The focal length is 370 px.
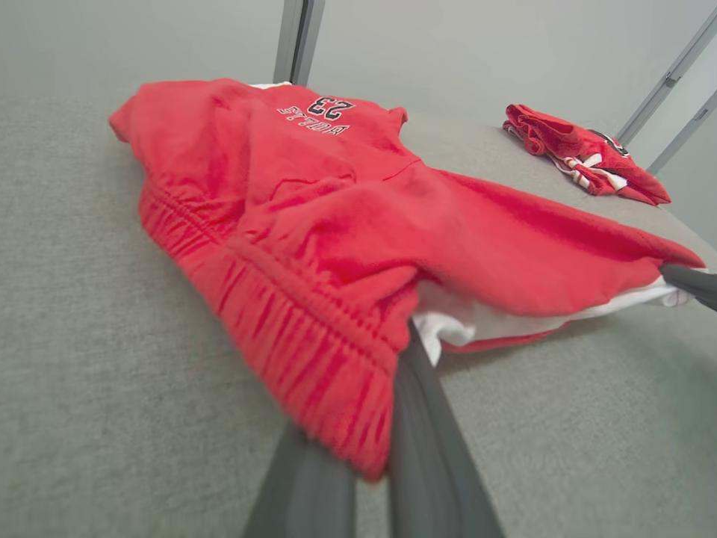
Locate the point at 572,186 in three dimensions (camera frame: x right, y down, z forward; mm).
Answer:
(247, -95, 407)

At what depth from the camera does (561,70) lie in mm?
869

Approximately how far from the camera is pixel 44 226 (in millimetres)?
174

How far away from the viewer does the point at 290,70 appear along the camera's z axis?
0.671m

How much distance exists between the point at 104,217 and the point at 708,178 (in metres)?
1.403

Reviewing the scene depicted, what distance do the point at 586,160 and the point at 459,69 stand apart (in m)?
0.456

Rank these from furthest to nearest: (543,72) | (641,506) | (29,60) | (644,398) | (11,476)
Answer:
(543,72) → (29,60) → (644,398) → (641,506) → (11,476)

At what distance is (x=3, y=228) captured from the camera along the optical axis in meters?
0.168

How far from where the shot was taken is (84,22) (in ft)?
1.677

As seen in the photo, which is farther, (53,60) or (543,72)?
(543,72)

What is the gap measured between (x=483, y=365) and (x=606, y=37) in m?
1.035

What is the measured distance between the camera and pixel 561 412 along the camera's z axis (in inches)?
7.68

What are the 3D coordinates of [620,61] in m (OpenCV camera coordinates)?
(0.691, -0.549, 0.899)

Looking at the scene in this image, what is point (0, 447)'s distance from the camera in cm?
11.7

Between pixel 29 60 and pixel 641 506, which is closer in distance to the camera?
pixel 641 506

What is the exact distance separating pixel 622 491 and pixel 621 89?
119.2 centimetres

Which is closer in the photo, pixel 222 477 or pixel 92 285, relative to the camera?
pixel 222 477

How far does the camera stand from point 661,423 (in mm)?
213

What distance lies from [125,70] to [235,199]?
598 millimetres

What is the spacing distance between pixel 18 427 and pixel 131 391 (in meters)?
0.033

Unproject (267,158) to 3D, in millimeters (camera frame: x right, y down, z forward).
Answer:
(-41, -49, 165)

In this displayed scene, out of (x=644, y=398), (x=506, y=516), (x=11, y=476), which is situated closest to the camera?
(x=11, y=476)

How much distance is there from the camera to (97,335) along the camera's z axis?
0.487 feet
